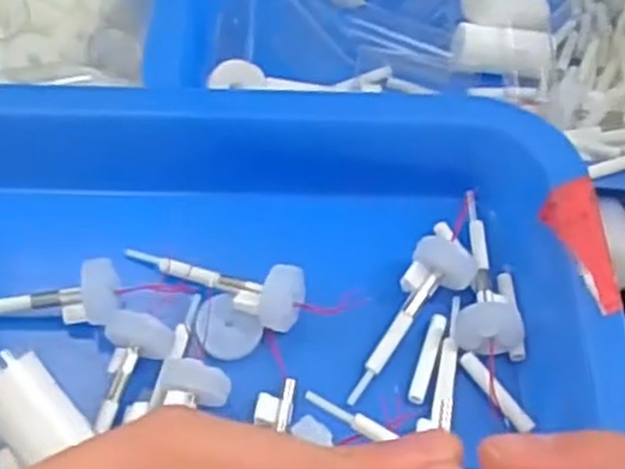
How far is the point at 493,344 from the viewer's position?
0.271 metres

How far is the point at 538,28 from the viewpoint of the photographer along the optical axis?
0.361 metres

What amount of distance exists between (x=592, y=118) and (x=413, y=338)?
0.128 m

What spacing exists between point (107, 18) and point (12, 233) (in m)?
0.097

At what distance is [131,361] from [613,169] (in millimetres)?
187

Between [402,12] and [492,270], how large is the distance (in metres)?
0.143

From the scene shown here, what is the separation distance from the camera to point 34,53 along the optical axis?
1.125 feet

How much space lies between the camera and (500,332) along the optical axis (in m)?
0.272

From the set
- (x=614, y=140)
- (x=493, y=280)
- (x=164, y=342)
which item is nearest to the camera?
(x=164, y=342)

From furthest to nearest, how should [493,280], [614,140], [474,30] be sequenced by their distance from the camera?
[474,30], [614,140], [493,280]

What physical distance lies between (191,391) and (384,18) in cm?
20.1

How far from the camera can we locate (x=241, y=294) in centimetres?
27.4

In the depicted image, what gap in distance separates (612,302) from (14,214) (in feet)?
0.696

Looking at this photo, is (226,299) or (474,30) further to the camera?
(474,30)

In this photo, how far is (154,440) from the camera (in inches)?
5.33

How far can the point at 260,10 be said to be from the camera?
37.4cm

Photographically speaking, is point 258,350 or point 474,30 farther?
point 474,30

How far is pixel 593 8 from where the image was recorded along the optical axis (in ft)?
1.376

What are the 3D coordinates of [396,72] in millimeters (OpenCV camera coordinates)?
(35, -68, 369)

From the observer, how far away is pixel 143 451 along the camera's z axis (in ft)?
0.438

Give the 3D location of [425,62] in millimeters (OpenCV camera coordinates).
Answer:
(48, -73, 375)

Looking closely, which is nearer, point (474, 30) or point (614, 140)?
point (614, 140)

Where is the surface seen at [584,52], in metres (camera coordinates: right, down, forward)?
(0.122, -0.082, 0.396)
